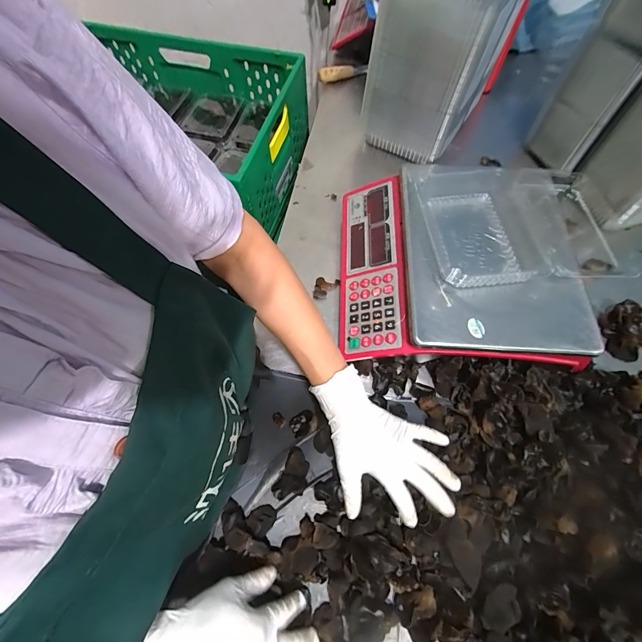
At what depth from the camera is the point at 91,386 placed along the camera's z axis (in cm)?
17.2

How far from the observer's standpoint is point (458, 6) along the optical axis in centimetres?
46.5

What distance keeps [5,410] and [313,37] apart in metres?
1.22

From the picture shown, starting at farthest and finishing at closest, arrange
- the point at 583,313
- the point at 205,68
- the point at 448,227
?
the point at 205,68
the point at 448,227
the point at 583,313

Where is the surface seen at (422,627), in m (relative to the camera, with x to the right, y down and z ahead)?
(0.107, 0.323, 0.350)

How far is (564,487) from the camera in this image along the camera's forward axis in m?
0.40

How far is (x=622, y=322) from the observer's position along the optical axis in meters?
0.48

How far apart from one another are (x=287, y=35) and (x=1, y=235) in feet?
3.93

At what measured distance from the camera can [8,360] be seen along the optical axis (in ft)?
0.49

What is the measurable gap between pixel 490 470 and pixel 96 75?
49.7 centimetres

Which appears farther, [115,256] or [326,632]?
[326,632]

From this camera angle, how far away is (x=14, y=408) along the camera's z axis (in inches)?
6.02

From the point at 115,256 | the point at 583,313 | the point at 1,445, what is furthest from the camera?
the point at 583,313

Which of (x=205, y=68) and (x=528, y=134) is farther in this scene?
(x=205, y=68)

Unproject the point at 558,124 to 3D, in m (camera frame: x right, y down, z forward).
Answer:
(0.448, -0.372, 0.628)

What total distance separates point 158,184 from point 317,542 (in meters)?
0.38

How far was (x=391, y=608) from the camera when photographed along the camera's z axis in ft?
1.18

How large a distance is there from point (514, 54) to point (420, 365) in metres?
0.93

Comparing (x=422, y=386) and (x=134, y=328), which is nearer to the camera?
(x=134, y=328)

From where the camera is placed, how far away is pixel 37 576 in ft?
0.54

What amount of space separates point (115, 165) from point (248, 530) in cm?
37.0

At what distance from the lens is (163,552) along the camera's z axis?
250 millimetres

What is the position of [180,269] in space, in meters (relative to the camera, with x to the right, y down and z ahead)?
(-0.094, -0.035, 0.224)
